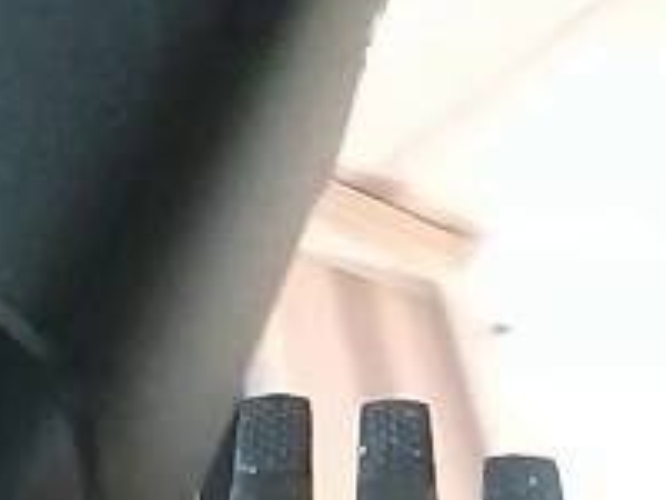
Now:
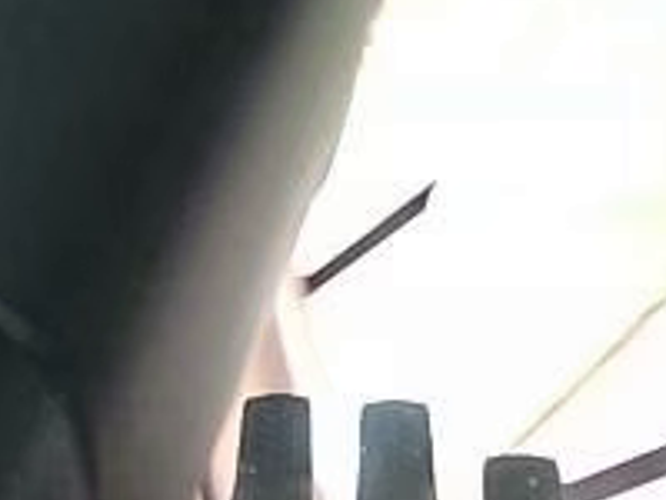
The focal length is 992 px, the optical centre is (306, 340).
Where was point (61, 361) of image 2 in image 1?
on the gripper
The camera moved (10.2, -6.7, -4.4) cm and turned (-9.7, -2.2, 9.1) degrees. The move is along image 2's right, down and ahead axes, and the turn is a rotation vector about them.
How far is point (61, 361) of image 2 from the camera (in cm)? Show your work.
Same point in image 1: it moves with the camera, so can't triangulate
Estimated depth: about 5.5 cm
